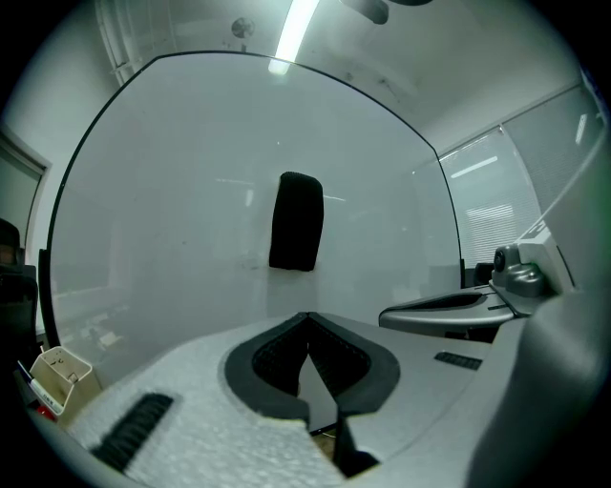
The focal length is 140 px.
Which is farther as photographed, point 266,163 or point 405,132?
point 405,132

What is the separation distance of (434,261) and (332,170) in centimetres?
36.3

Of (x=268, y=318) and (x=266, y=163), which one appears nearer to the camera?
(x=268, y=318)

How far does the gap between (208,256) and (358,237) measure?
0.659 feet

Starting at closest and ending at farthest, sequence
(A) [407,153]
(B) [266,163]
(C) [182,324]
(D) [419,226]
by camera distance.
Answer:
1. (C) [182,324]
2. (B) [266,163]
3. (D) [419,226]
4. (A) [407,153]

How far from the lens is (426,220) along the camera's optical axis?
318mm

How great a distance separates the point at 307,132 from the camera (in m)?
0.208

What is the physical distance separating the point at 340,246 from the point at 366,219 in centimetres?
7.1

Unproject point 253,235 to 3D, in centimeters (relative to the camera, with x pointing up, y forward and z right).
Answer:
(0.8, 15.7, -6.0)

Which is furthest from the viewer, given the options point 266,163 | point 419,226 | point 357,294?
point 419,226

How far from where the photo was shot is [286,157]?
18.6 centimetres

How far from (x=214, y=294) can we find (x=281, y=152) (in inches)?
7.85

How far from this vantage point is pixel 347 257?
0.200 m

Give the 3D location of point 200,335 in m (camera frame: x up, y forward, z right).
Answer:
(-0.100, 0.119, -0.115)

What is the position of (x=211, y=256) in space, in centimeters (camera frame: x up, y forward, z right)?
(-1.5, 13.7, -10.1)

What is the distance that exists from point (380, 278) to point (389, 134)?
0.397 meters

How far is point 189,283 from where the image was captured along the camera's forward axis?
0.408ft

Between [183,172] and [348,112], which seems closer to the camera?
[183,172]

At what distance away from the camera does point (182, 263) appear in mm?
124

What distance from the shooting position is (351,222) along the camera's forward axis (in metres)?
0.212

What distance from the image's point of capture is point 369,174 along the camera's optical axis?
0.811 ft

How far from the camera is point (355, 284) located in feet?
0.656

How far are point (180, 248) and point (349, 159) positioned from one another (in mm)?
285
